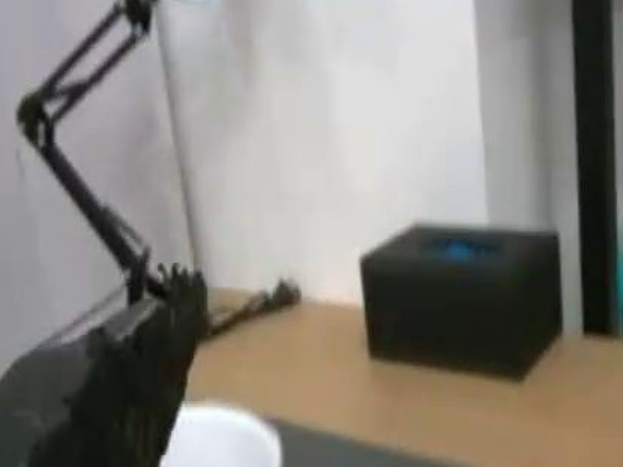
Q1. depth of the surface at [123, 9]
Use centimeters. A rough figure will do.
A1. 93

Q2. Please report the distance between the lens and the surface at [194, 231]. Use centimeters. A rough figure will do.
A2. 121

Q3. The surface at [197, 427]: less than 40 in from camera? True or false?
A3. True.

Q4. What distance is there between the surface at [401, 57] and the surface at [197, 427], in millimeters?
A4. 467

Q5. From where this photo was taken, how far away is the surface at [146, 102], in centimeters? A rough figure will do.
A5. 115

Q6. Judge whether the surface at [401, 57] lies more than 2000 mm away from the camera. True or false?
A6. False.

